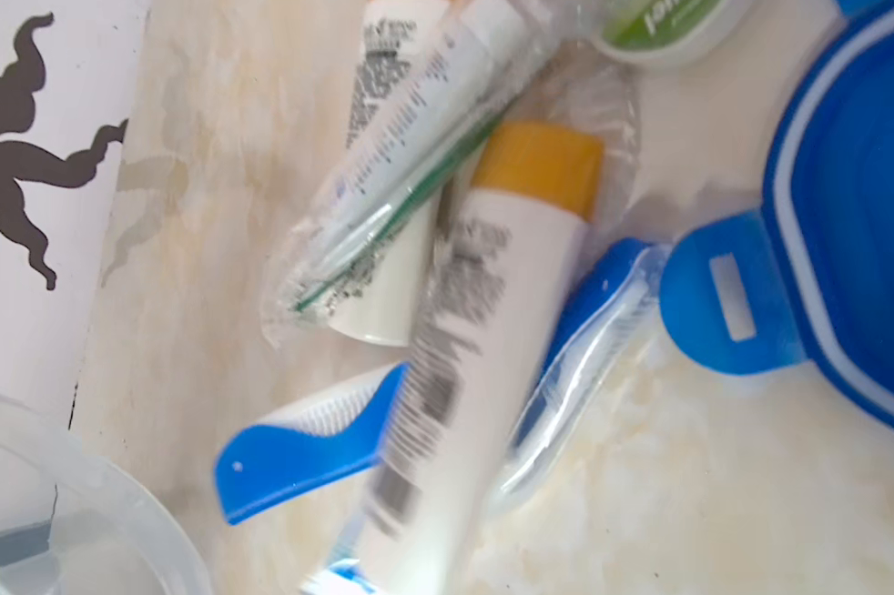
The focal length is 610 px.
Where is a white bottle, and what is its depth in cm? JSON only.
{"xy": [484, 328], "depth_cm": 16.5}
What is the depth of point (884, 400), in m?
0.125
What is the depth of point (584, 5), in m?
0.159
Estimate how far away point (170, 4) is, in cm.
39.8
